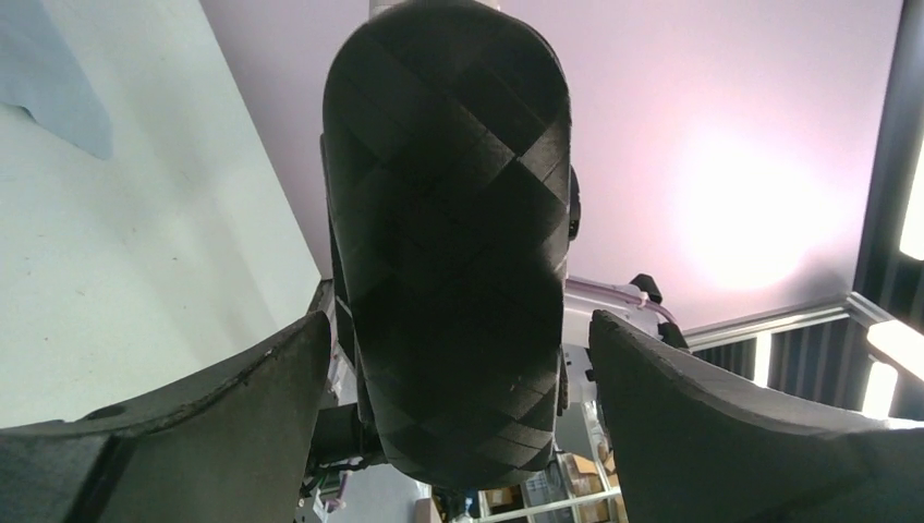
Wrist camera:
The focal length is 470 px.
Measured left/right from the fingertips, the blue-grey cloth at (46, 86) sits 28 cm left.
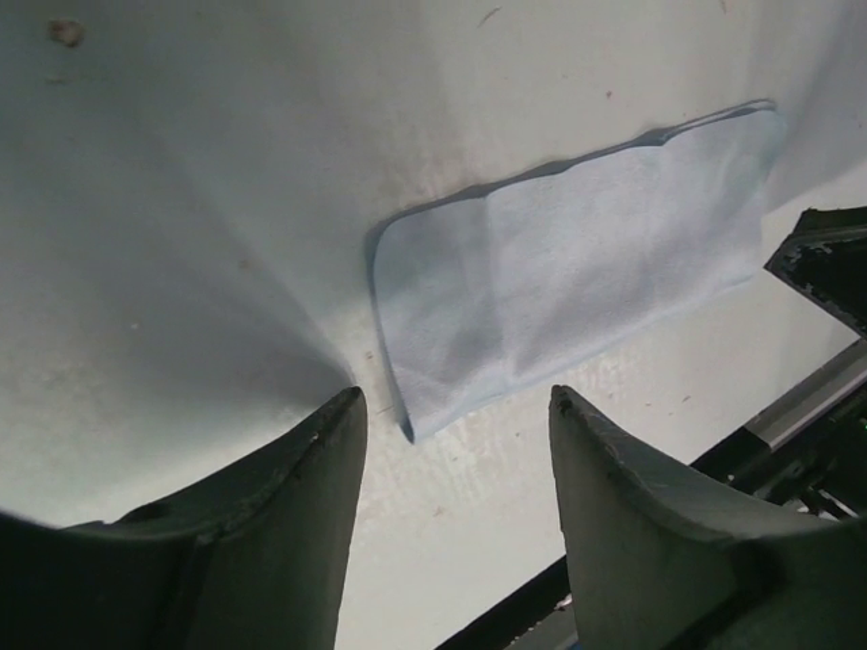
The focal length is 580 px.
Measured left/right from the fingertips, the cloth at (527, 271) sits 2 cm right.
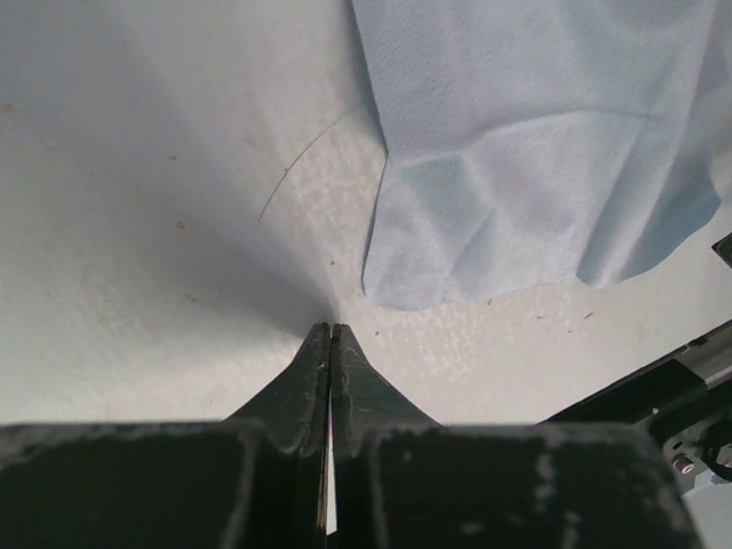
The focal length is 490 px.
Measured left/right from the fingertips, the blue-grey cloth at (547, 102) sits 6 cm right.
